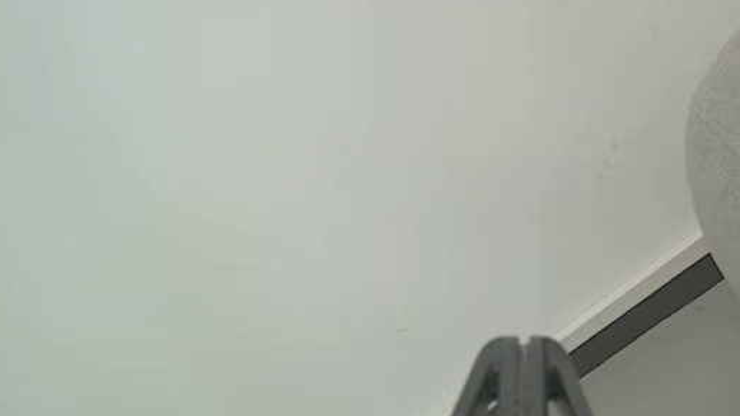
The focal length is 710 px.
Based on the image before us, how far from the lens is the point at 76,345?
2.620 ft

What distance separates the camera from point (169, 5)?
0.650m

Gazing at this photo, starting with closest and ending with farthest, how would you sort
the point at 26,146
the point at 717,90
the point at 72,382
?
the point at 717,90 < the point at 26,146 < the point at 72,382

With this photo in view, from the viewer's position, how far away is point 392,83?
0.662 meters

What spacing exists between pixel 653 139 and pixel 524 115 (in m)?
0.132

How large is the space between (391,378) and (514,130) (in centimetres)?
32.0

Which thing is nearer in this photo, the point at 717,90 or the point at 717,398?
the point at 717,90

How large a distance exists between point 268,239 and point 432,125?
7.91 inches

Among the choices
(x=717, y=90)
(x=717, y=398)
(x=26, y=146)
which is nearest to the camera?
(x=717, y=90)

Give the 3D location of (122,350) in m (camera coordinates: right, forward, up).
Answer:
(-0.260, 0.799, -0.155)

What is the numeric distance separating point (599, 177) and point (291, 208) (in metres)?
0.305

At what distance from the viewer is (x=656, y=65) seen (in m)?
0.635

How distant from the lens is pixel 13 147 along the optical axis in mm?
711

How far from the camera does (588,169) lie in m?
0.682

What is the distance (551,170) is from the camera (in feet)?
2.246

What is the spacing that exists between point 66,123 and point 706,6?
0.578 m

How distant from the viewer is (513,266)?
0.731 metres

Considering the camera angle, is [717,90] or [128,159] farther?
[128,159]

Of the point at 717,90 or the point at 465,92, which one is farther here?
the point at 465,92

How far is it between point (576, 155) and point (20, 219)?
529 millimetres

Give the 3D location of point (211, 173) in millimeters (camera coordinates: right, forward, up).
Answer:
(-144, 710, 29)

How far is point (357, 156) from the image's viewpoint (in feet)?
2.270

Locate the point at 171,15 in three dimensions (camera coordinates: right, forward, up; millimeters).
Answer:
(-159, 653, 156)
